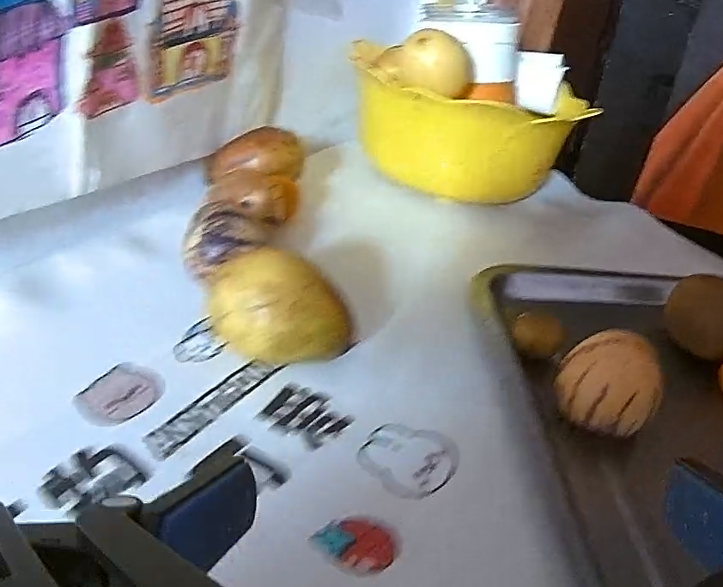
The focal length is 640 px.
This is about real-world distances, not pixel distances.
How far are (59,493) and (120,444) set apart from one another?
0.036 metres

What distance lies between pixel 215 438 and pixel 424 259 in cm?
21.4

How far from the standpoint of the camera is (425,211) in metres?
0.493

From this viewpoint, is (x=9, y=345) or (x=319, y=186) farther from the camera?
(x=319, y=186)

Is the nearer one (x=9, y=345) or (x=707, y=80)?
(x=9, y=345)

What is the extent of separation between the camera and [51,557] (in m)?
0.085

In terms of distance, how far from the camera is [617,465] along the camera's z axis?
273 mm

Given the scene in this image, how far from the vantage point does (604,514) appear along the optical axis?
0.810ft

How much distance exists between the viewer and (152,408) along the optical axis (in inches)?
10.52

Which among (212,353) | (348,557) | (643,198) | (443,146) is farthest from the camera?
(643,198)

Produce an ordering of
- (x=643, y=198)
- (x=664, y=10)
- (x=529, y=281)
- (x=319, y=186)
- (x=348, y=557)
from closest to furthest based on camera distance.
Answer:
(x=348, y=557), (x=529, y=281), (x=319, y=186), (x=664, y=10), (x=643, y=198)

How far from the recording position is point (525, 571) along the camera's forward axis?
0.721ft

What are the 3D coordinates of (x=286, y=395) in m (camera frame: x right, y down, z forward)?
(-0.035, 0.046, 0.290)

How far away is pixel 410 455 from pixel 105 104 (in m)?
0.262

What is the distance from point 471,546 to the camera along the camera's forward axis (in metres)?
0.228

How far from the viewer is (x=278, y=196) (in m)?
0.398

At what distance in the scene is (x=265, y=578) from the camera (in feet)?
0.668

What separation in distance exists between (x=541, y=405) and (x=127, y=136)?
289mm

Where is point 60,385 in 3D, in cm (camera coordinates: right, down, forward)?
(-13.9, 4.0, 26.7)

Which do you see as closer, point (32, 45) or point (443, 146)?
point (32, 45)

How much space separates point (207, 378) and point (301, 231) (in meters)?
0.167

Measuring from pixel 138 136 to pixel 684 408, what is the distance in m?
0.363

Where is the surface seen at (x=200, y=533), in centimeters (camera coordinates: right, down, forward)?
(-3.2, 4.5, 11.4)
